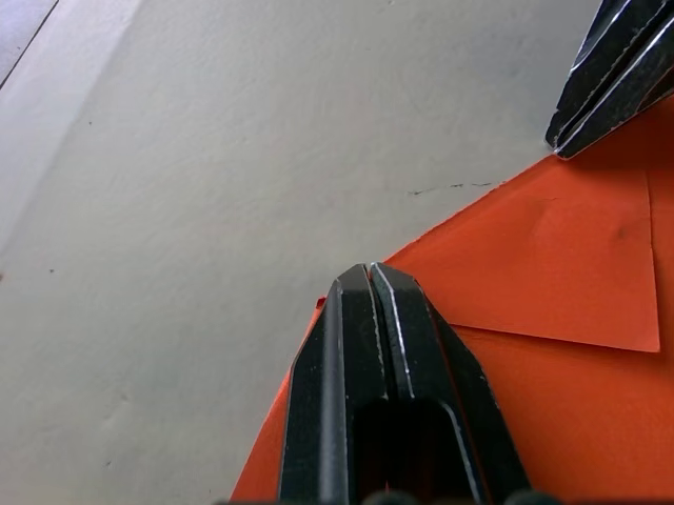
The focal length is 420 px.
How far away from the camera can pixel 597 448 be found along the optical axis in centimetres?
8.0

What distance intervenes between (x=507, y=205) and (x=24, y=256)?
14.3cm

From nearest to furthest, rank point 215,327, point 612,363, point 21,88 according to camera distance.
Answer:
point 612,363 → point 215,327 → point 21,88

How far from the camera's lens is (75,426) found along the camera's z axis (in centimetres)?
10.2

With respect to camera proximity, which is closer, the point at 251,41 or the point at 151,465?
the point at 151,465

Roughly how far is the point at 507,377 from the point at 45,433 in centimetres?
11.2

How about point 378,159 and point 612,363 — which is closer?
point 612,363

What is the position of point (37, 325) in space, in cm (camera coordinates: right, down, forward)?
(-8.5, 2.1, 11.7)

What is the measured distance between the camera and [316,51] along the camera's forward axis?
5.47 inches

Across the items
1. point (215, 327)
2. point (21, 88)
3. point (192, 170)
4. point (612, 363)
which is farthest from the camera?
point (21, 88)

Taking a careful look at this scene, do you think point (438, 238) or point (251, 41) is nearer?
point (438, 238)

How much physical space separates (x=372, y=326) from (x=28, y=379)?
101 mm

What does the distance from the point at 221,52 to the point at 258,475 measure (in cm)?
13.5

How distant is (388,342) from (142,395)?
0.07 m

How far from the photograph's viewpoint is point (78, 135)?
0.479 ft

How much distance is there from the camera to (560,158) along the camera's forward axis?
105mm

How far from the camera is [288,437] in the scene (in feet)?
0.19

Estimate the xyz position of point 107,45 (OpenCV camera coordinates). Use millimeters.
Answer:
(-90, -81, 163)

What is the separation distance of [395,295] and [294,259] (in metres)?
0.04

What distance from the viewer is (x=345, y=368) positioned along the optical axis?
60 mm

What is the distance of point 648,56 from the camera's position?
84mm

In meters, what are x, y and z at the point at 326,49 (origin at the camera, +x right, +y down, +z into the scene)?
(-0.003, -0.067, 0.138)

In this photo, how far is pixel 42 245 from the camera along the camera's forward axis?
0.13 meters
